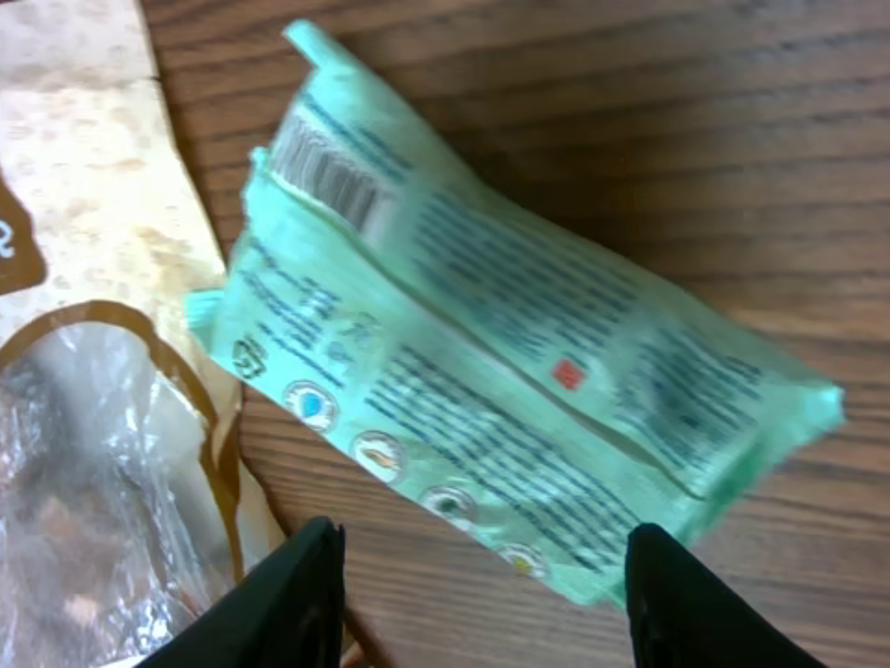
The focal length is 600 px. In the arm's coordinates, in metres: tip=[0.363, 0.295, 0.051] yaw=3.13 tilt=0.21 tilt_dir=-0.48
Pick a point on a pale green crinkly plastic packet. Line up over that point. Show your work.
Pale green crinkly plastic packet: at (520, 377)
Spot straight below the gripper: (527, 459)
Offset right in the image ≈ -0.002 m
Offset up in the image ≈ 0.017 m
Image right, in the arm's axes = (cos(yaw), sin(yaw)) = (cos(3.13), sin(3.13)) = (-1.000, 0.012)
Image up, in the arm's axes = (-sin(yaw), cos(yaw)) = (-0.012, -1.000)
Move = offset right × image right + offset up × image up = -0.002 × (-1.000, 0.012) + 0.017 × (-0.012, -1.000) = (0.002, -0.017) m
Target = tip + move = (0.363, 0.295) + (0.002, -0.017) = (0.365, 0.278) m
Distance to move = √(0.002² + (-0.017)²) = 0.017 m
Lined up before the move (within 0.02 m)? 0.017 < 0.02, so yes
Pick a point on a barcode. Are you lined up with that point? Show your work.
Barcode: at (310, 164)
Spot straight below the gripper: (527, 459)
Offset right in the image ≈ -0.046 m
Offset up in the image ≈ 0.056 m
Image right, in the arm's axes = (cos(yaw), sin(yaw)) = (cos(3.13), sin(3.13)) = (-1.000, 0.012)
Image up, in the arm's axes = (-sin(yaw), cos(yaw)) = (-0.012, -1.000)
Move = offset right × image right + offset up × image up = -0.046 × (-1.000, 0.012) + 0.056 × (-0.012, -1.000) = (0.045, -0.057) m
Target = tip + move = (0.363, 0.295) + (0.045, -0.057) = (0.408, 0.238) m
Distance to move = √(0.045² + (-0.057)²) = 0.073 m
Lined up (within 0.02 m)? 0.073 ≥ 0.02, so no
